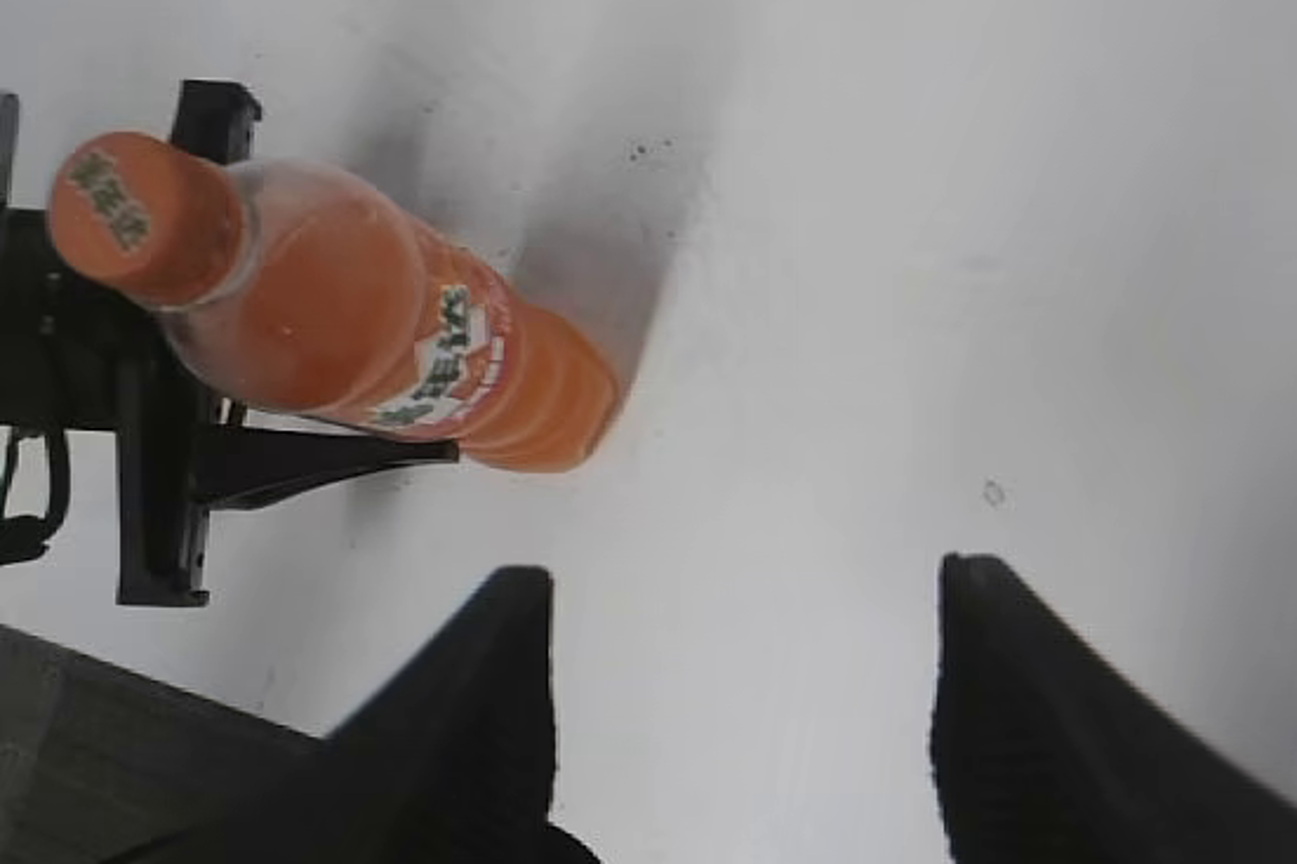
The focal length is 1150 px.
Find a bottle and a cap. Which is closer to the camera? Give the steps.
Bottle: pixel (300, 290), depth ≈ 25.3 cm
Cap: pixel (144, 217), depth ≈ 21.9 cm
Compare the depths: 21.9 < 25.3
Closer to the camera: cap
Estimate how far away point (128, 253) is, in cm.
21.9
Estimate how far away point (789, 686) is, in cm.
42.6
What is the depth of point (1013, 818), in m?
0.09
